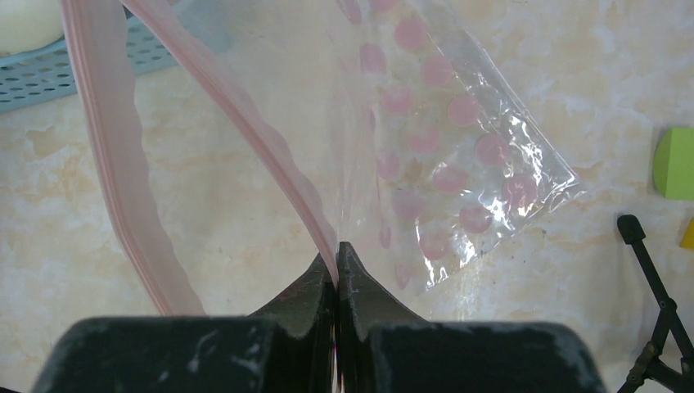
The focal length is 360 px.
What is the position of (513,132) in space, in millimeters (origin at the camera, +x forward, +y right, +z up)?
(292, 138, 55)

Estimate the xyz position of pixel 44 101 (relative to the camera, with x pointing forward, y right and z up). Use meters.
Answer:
(0.331, -0.286, 0.093)

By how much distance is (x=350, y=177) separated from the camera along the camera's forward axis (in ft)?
0.996

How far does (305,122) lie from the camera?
1.014 ft

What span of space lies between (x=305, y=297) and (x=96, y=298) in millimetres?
342

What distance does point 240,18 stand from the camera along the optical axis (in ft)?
1.028

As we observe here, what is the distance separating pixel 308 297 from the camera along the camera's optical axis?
0.285ft

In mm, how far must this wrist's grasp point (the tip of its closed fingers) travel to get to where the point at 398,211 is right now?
160

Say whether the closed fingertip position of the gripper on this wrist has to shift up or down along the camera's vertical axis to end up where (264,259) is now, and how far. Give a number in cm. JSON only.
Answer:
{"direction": "down", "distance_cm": 3.3}

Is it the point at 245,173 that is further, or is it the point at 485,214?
the point at 245,173

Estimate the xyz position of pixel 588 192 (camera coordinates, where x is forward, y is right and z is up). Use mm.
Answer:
(286, 197, 5)

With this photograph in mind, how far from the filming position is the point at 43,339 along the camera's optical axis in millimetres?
338

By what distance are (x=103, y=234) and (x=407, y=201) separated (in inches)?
11.23

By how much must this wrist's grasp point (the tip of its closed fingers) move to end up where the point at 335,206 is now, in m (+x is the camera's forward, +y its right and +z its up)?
(0.156, -0.006, 0.014)

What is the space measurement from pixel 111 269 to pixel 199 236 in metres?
0.094

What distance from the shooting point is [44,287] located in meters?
0.338

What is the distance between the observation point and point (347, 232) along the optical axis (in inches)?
11.88

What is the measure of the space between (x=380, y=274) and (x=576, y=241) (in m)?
0.163

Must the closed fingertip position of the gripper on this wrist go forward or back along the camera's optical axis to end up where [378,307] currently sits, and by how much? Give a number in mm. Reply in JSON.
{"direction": "back", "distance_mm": 68}

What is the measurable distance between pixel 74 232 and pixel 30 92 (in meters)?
0.129

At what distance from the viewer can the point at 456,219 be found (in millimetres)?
297

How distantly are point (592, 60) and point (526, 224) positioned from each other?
14.4 centimetres

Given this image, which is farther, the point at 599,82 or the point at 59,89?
the point at 59,89

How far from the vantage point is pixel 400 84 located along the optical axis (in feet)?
0.990
